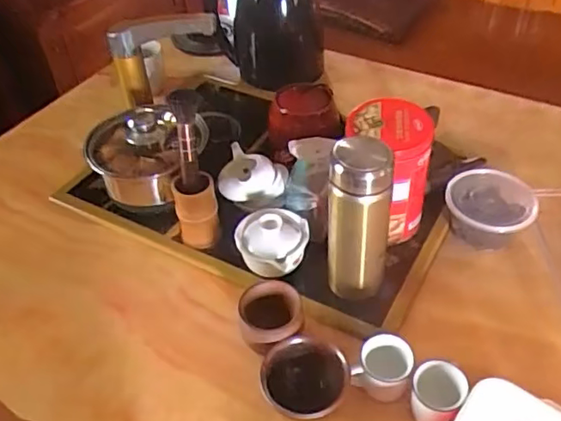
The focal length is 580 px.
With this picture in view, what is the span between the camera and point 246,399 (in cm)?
61.7

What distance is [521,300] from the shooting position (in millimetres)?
683

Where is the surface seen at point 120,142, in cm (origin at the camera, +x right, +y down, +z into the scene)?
(-19.8, -8.6, 72.5)

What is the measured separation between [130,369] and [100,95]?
1.598 feet

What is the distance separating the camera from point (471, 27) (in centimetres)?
145.9

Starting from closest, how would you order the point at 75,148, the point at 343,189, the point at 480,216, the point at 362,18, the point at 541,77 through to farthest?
the point at 343,189
the point at 480,216
the point at 75,148
the point at 362,18
the point at 541,77

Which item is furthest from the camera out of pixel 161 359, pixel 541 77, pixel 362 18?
pixel 541 77

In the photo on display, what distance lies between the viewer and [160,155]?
2.371 ft

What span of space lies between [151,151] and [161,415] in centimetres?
30.9

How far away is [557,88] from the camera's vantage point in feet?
4.80

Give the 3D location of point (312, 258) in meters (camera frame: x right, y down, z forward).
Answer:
(0.040, 0.059, 0.720)

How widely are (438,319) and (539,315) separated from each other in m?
0.12

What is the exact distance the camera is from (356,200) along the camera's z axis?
0.57 meters

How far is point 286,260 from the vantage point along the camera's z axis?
672 millimetres

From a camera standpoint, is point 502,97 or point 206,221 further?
point 502,97

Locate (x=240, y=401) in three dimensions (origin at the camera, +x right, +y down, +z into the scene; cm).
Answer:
(-4.1, 19.9, 61.5)

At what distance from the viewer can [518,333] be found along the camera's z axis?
66.1 centimetres

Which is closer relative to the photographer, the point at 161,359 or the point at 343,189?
the point at 343,189

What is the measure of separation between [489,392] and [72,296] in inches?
18.64

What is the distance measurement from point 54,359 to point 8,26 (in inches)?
40.81

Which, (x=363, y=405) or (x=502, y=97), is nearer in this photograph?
(x=363, y=405)

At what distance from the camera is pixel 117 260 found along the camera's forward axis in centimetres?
73.5

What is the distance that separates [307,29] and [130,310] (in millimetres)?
834
